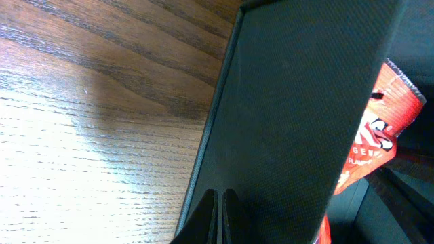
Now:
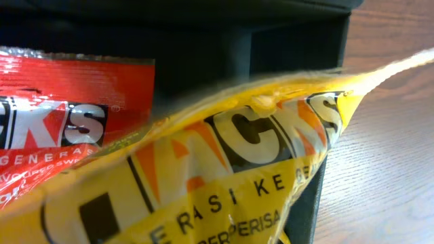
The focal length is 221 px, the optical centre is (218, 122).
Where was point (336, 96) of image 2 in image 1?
out of view
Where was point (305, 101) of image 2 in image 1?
out of view
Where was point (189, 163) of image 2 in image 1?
out of view
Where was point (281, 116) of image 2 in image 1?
out of view
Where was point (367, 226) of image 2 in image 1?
out of view
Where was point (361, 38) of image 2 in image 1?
out of view
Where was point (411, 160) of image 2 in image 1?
out of view
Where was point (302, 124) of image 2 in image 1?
out of view
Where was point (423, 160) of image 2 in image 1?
out of view
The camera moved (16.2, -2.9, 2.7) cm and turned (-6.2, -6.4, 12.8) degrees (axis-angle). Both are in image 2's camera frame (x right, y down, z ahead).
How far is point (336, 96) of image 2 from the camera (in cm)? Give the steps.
In image 1: out of view, so can't triangulate
Estimated depth ≈ 7.8 cm
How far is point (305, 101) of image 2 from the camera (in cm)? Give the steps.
In image 1: out of view, so can't triangulate
Estimated depth ≈ 7.5 cm
